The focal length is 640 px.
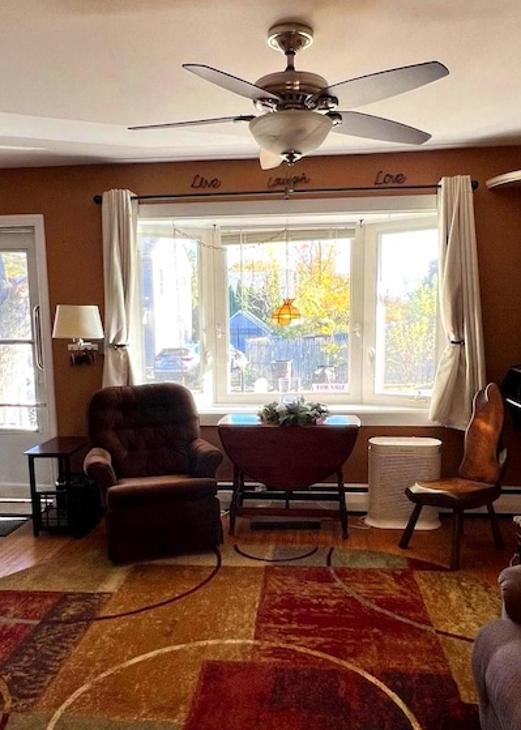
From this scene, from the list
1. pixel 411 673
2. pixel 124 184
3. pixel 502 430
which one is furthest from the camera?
pixel 124 184

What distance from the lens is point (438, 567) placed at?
3.38 meters

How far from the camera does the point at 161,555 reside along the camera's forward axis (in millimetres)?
3522

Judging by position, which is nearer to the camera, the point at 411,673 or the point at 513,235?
the point at 411,673

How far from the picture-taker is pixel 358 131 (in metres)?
2.63

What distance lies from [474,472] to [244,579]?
147 cm

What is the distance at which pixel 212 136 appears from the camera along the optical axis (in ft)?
12.5

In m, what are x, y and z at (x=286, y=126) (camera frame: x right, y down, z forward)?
(0.08, -0.79, 2.28)

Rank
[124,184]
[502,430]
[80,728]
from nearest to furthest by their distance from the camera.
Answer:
[80,728] → [502,430] → [124,184]

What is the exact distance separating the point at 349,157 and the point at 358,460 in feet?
6.46

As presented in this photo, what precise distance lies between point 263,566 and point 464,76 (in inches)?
97.8

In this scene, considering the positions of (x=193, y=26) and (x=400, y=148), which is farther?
(x=400, y=148)

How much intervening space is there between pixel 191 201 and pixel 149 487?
201cm

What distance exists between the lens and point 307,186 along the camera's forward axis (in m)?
4.36

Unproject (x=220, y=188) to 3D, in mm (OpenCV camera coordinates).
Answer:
(-278, -1140, 4381)

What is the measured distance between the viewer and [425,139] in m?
2.66

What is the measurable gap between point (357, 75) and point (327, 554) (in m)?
2.39

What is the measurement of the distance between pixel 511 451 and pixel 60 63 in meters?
3.44

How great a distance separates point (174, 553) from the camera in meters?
3.55

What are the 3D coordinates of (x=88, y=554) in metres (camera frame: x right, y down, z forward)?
(-1.00, 1.10, 3.57)

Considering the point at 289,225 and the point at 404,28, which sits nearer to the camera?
the point at 404,28

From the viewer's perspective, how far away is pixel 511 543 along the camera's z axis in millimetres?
3797

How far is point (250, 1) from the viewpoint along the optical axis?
2.19 metres
